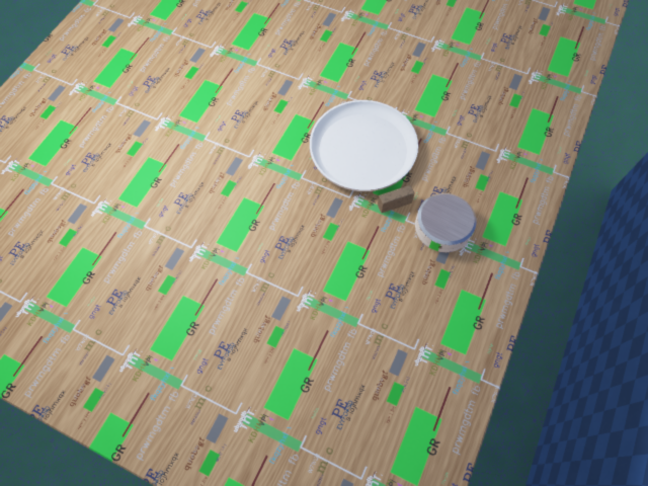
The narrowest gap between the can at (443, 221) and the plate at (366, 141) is 5 centimetres.
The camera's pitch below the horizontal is 65 degrees.
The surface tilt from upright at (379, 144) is 90 degrees.
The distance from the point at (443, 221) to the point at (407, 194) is 7 centimetres.
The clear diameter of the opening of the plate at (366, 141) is 17 centimetres.
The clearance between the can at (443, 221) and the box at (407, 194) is 2 centimetres.
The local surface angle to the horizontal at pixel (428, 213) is 0 degrees.
